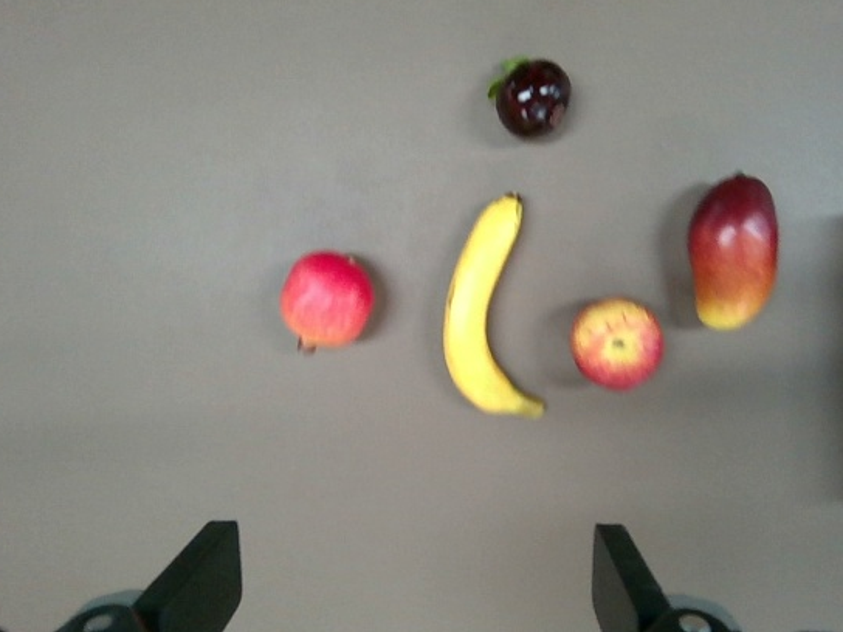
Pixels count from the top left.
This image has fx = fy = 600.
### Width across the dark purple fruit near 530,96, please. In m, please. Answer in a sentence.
The physical width of the dark purple fruit near 530,96 comes out to 0.058 m.

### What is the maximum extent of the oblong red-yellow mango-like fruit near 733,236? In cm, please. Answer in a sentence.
Tip to tip, the oblong red-yellow mango-like fruit near 733,236 measures about 12.1 cm.

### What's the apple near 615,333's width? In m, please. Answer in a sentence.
The span of the apple near 615,333 from edge to edge is 0.070 m.

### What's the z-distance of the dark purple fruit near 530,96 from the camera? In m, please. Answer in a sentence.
In this image, the depth of the dark purple fruit near 530,96 is roughly 0.466 m.

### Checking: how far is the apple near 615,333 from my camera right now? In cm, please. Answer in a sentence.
Looking through the camera, the apple near 615,333 is about 46.3 cm away.

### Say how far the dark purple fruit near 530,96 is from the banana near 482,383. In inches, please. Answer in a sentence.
Measured in 3D, the distance from the dark purple fruit near 530,96 to the banana near 482,383 is 9.2 in.

